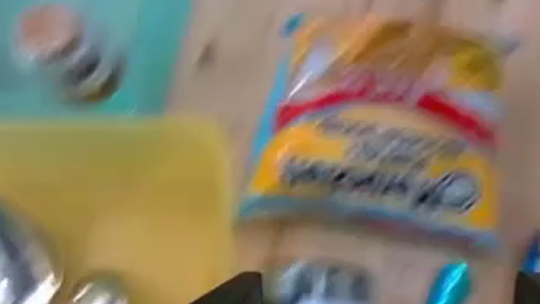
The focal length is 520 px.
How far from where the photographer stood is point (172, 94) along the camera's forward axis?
31.3 centimetres

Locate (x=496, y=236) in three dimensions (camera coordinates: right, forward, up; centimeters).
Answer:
(11.3, 24.3, -4.2)

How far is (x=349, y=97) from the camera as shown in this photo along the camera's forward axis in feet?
0.807

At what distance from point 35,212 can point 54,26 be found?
3.90 inches

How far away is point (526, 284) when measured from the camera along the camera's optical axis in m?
0.093

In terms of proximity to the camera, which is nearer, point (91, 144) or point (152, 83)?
point (91, 144)

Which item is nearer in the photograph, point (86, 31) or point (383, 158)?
point (383, 158)

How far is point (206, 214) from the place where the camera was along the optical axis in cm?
28.5

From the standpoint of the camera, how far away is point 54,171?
0.293 metres

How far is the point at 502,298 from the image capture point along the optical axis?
25.7 cm

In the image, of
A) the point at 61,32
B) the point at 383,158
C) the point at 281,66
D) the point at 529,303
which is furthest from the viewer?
the point at 281,66

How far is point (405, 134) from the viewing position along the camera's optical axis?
24.1cm

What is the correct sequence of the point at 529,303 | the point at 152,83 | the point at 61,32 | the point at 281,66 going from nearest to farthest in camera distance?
the point at 529,303, the point at 61,32, the point at 281,66, the point at 152,83

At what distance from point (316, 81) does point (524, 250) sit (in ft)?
0.479

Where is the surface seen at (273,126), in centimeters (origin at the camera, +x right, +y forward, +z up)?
(0.2, 26.5, 1.2)

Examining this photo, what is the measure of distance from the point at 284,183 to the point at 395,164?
53 millimetres

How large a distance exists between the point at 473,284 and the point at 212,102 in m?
0.179

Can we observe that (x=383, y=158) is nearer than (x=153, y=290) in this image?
Yes

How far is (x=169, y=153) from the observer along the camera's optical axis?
26.6 cm

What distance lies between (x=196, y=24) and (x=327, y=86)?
114 mm

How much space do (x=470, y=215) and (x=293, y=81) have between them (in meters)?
0.111

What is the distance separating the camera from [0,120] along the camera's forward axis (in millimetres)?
250

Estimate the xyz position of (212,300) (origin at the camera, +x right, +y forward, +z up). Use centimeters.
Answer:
(-1.0, 9.0, -2.6)
